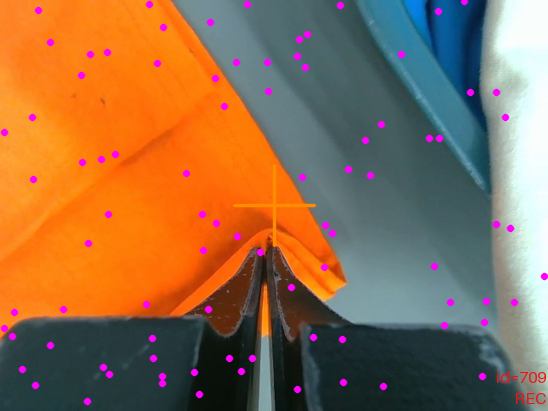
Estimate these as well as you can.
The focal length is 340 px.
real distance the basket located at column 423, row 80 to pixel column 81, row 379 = 4 inches.
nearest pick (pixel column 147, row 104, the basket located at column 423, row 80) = The basket located at column 423, row 80.
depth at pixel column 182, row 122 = 7 inches.
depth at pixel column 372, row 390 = 1 inch.
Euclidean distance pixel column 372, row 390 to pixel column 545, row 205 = 4 inches.
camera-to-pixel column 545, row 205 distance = 4 inches.
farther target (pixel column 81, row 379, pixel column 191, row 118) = Pixel column 191, row 118.
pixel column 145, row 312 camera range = 8 inches.
